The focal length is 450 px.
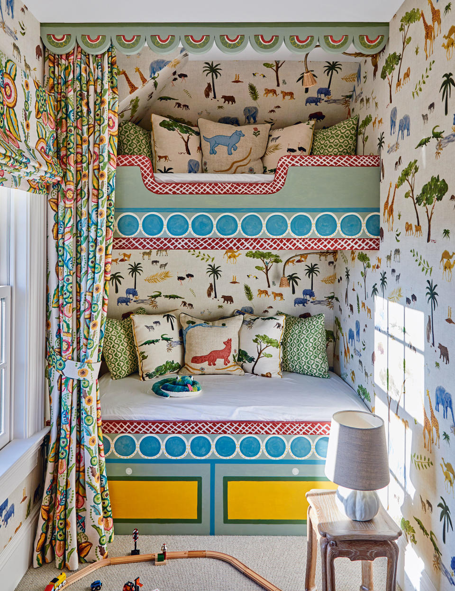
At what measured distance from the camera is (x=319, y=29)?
7.70 ft

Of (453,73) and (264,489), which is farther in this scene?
(264,489)

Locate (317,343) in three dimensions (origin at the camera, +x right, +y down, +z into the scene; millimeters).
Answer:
(627, 331, 3137)

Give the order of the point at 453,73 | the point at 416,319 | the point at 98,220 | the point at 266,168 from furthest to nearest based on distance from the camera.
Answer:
the point at 266,168, the point at 98,220, the point at 416,319, the point at 453,73

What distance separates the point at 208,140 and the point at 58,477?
218 cm

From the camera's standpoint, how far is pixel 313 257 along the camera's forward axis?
11.0 feet

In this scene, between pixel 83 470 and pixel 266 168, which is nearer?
pixel 83 470

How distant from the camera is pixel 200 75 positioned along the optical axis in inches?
119

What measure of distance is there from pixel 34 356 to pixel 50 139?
110 centimetres

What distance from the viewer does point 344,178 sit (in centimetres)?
252

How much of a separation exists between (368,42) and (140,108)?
1.46 meters

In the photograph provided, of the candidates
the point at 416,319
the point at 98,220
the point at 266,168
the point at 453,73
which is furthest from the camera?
the point at 266,168

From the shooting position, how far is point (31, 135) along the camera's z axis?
81.6 inches

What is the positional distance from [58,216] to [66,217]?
0.06 metres

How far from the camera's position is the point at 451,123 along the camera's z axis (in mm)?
1686

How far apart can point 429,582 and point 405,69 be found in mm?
2240

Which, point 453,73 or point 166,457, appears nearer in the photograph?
point 453,73

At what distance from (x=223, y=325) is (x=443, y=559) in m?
1.86

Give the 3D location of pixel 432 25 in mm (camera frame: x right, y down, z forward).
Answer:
(831, -1094, 1831)

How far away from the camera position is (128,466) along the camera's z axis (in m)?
2.49

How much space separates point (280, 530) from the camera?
2502 mm

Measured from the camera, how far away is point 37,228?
2277 mm

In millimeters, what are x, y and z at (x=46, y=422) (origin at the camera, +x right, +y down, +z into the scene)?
(-965, 680, 2412)
